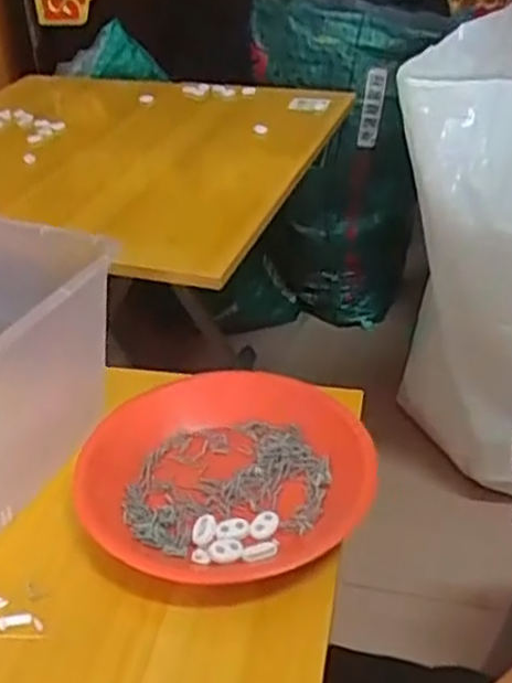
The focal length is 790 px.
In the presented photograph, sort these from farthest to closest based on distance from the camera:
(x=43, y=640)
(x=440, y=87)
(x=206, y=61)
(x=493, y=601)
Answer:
(x=206, y=61) > (x=493, y=601) > (x=440, y=87) > (x=43, y=640)

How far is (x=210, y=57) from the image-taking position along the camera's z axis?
54.41 inches

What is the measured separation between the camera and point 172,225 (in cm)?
155.3

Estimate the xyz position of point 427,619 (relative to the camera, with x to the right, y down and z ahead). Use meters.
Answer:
(0.221, 0.359, 1.036)

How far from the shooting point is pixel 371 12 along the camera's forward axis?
1.225 meters

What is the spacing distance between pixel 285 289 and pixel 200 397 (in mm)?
954

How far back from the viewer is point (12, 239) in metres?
0.577

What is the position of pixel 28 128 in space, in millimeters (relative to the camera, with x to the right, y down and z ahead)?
(-329, -307, 1133)

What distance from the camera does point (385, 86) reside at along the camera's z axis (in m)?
1.206

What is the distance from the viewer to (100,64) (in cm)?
134.8

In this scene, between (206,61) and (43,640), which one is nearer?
(43,640)

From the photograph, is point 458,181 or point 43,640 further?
point 458,181

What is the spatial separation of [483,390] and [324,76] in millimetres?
579

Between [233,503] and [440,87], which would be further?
[440,87]

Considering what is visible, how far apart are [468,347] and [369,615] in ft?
1.220

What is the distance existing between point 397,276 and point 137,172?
52.2cm

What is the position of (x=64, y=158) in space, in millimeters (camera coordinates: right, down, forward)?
(-368, -352, 1509)

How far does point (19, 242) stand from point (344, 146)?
0.849 metres

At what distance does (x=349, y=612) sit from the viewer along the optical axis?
3.436 feet

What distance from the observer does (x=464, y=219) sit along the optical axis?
92.2 cm

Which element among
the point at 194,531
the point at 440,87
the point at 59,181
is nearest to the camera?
the point at 194,531

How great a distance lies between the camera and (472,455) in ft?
3.949

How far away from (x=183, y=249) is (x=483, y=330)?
0.772 m
